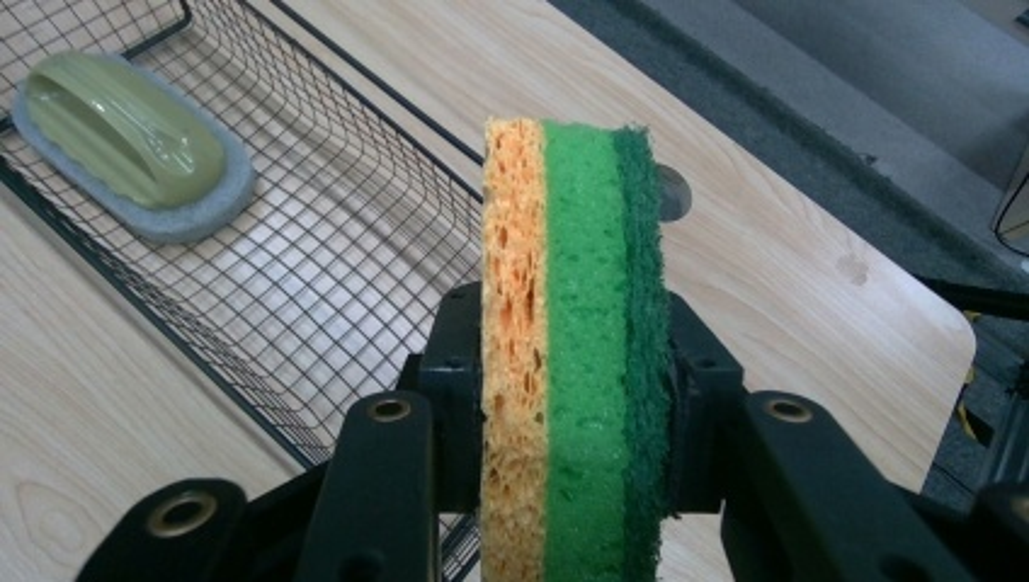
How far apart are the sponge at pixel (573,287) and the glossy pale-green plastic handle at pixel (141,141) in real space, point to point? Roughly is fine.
12 inches
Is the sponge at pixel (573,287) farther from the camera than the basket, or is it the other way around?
the basket
